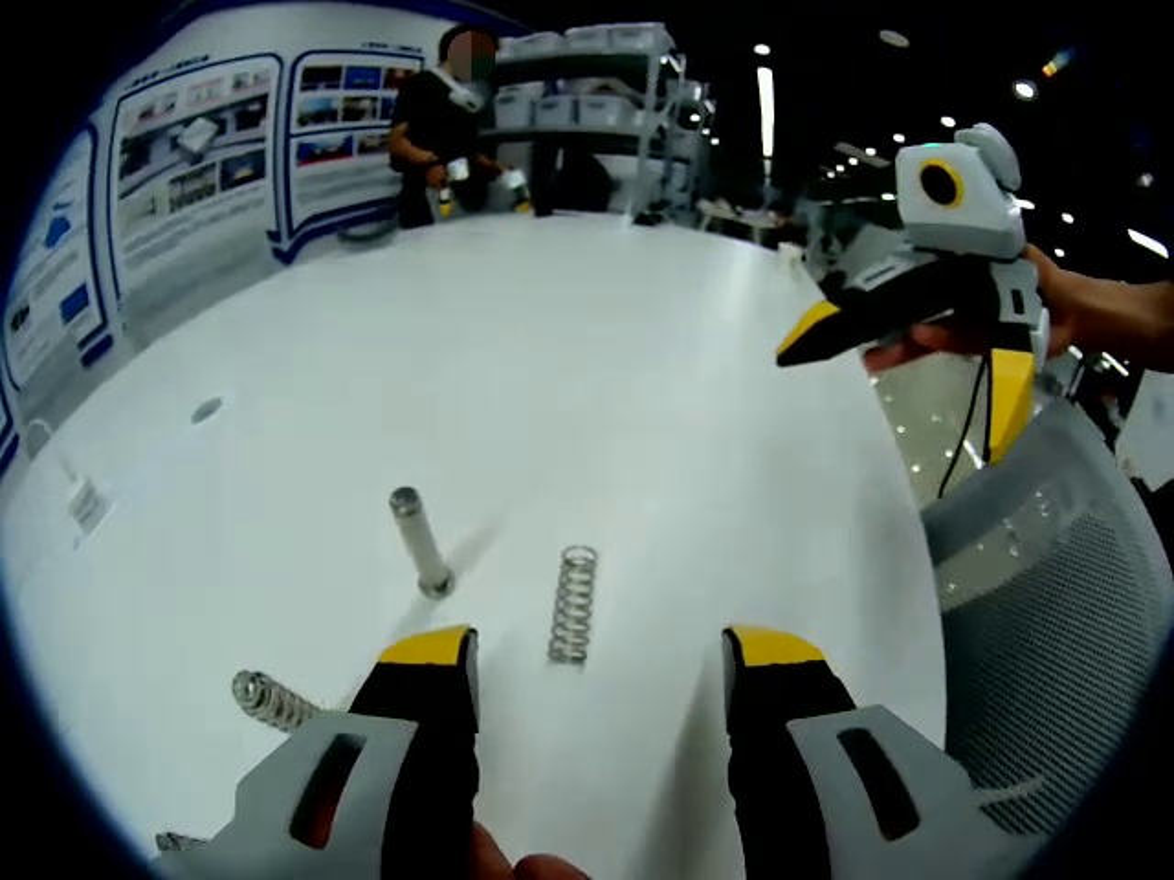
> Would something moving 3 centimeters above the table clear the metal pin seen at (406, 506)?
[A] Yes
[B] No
B
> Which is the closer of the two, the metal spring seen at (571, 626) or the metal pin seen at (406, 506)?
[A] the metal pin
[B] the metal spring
A
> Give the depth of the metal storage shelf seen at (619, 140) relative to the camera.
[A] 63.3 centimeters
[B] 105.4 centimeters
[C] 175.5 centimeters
C
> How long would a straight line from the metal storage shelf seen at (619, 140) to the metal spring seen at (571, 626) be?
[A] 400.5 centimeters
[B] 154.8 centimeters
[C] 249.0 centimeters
C
